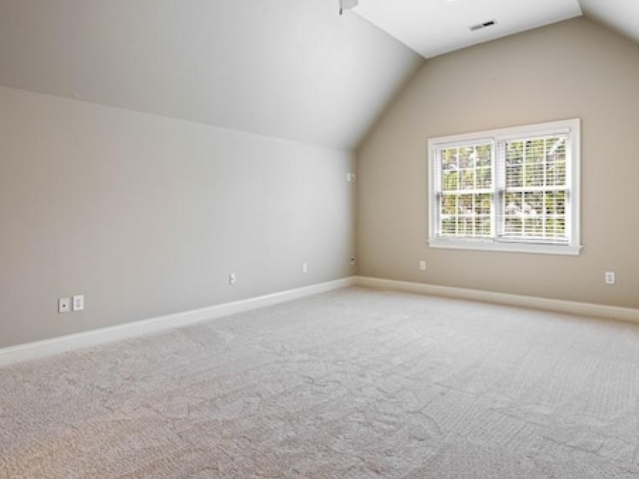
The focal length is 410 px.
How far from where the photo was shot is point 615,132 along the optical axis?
450 centimetres

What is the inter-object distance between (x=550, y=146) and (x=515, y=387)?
3.30m

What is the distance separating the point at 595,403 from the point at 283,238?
3740 mm

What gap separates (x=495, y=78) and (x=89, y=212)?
4.91 m

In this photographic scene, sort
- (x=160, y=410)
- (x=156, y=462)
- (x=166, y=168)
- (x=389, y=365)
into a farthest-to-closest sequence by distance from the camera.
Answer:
(x=166, y=168) → (x=389, y=365) → (x=160, y=410) → (x=156, y=462)

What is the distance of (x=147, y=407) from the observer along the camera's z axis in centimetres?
249

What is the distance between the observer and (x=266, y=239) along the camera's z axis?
17.3ft

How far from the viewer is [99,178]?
3663 millimetres

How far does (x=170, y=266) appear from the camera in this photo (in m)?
4.26

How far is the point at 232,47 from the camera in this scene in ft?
12.7

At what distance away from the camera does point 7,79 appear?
10.0 feet

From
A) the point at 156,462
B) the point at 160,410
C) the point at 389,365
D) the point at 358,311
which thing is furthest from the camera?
the point at 358,311

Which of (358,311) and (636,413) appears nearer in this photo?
(636,413)

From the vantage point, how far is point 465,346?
12.0ft

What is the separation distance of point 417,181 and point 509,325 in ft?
8.06

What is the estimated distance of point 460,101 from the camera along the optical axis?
18.1 ft

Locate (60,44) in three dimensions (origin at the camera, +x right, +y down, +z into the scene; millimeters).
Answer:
(-2007, -1512, 3062)

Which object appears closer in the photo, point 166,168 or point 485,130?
point 166,168

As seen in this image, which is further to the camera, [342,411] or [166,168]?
[166,168]

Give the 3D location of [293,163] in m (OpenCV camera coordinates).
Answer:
(-0.36, -1.05, 5.60)

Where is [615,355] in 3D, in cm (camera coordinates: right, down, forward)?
(239, 93, 348)

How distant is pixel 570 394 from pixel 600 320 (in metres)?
2.31

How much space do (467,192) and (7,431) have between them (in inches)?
208
